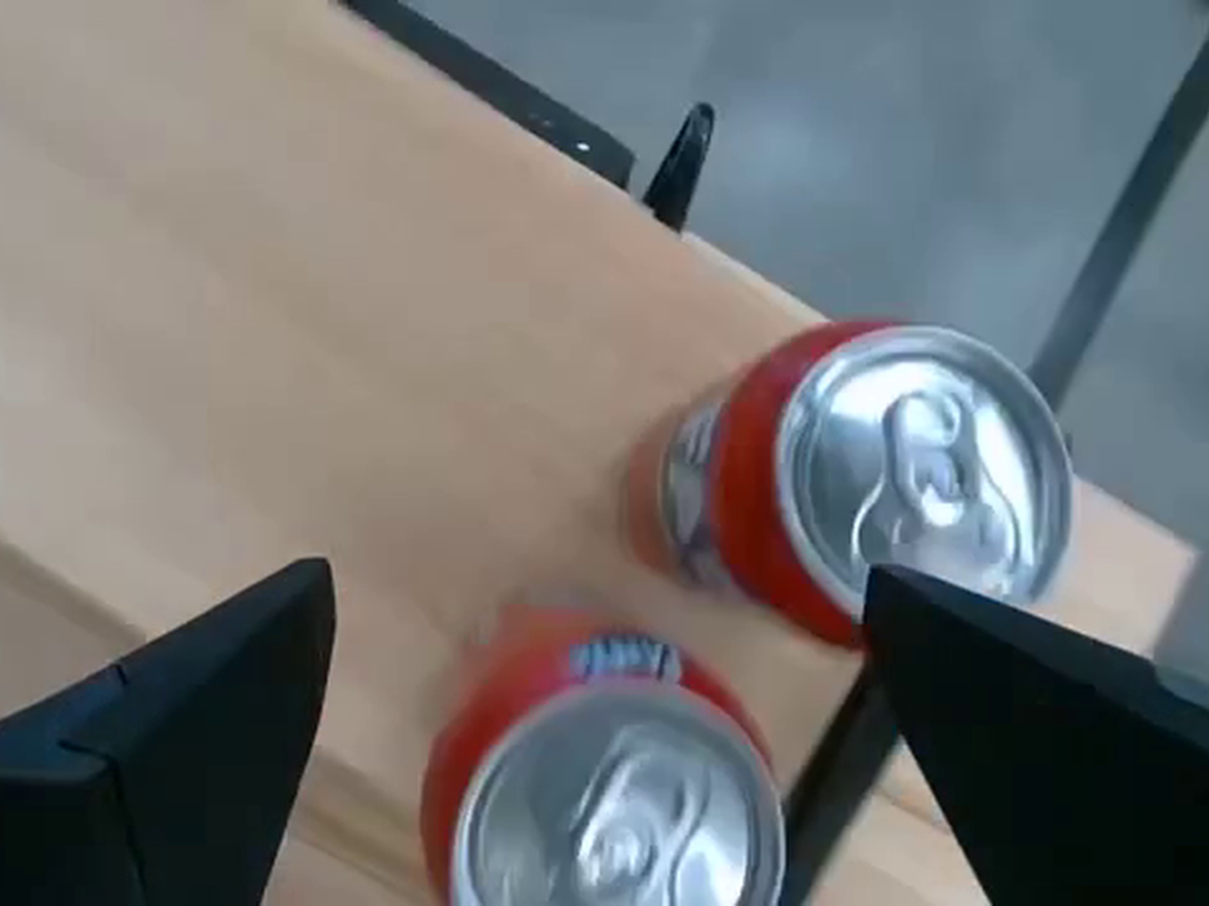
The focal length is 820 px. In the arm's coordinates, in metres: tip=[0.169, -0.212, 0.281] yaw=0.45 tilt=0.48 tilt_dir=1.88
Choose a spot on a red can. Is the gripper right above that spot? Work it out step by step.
Red can: at (872, 451)
Going straight down, the gripper lands at: (545, 568)
Error right in the image ≈ 0.046 m
Error up in the image ≈ 0.021 m
Image right, in the arm's axes = (cos(yaw), sin(yaw)) = (cos(0.45), sin(0.45)) = (0.900, 0.435)
Image up, in the arm's axes = (-sin(yaw), cos(yaw)) = (-0.435, 0.900)
Move = error right × image right + error up × image up = 0.046 × (0.900, 0.435) + 0.021 × (-0.435, 0.900) = (0.032, 0.039) m
Target = tip + move = (0.169, -0.212) + (0.032, 0.039) = (0.201, -0.173) m
Distance to move = √(0.032² + 0.039²) = 0.050 m
Lined up (within 0.02 m)? 0.050 ≥ 0.02, so no
